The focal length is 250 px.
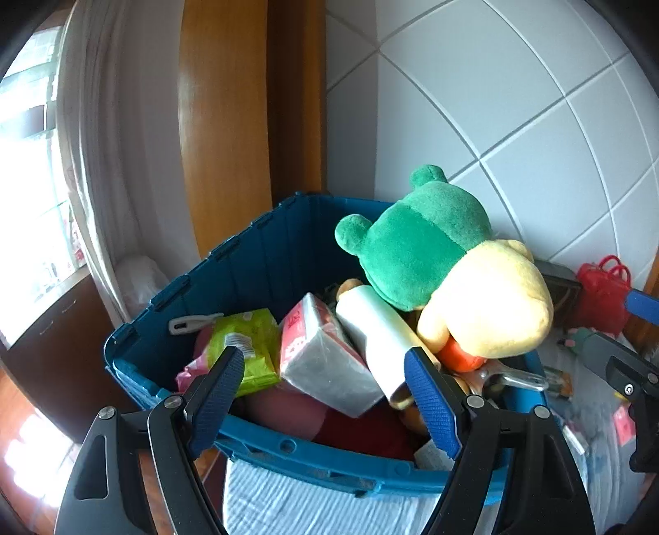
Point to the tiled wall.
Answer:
(514, 103)

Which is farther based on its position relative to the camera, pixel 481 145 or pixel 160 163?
pixel 160 163

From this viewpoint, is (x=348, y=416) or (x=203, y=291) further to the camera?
(x=203, y=291)

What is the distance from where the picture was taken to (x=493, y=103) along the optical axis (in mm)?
447

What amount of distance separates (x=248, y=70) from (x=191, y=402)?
68.0 centimetres

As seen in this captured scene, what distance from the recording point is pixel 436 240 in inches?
6.50

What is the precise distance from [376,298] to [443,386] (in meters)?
0.13

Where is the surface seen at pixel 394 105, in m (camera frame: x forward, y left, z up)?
(0.541, -0.184, 0.468)

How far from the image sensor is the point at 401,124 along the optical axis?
1.858 feet

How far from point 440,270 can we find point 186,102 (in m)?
0.77

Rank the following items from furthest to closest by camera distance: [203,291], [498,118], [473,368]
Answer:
[498,118], [203,291], [473,368]

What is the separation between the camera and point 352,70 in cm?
51.1

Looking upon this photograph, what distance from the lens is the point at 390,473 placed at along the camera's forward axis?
0.12m

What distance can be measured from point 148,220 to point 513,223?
149.1 cm

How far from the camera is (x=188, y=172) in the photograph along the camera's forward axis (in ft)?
2.07

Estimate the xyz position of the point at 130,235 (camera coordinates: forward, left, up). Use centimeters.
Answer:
(97.7, 97.0, 22.8)

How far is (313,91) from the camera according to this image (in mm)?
484

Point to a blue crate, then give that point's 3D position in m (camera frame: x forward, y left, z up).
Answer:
(263, 255), at (0.443, 0.109, 0.045)

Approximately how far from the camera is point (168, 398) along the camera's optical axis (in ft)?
0.23
